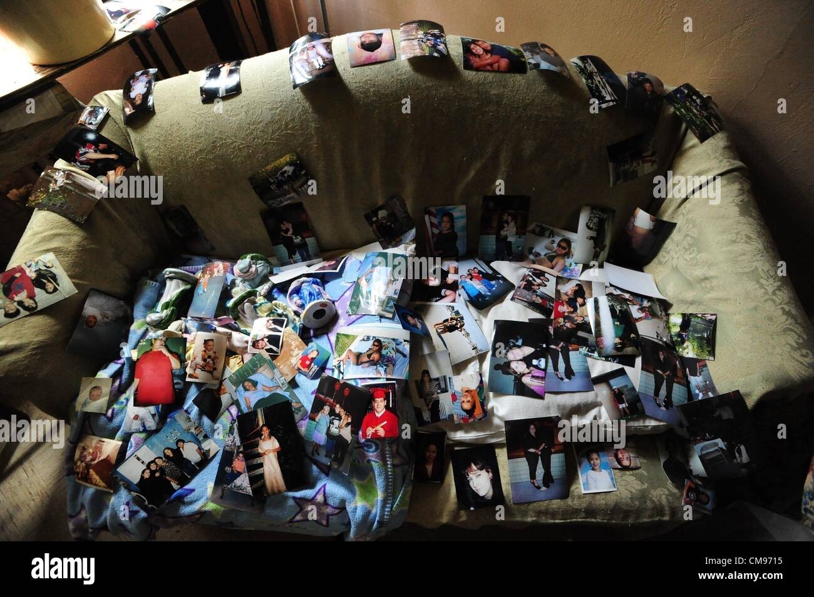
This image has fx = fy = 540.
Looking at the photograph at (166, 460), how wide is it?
around 9.1 cm

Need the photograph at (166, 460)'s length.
around 14.5 cm

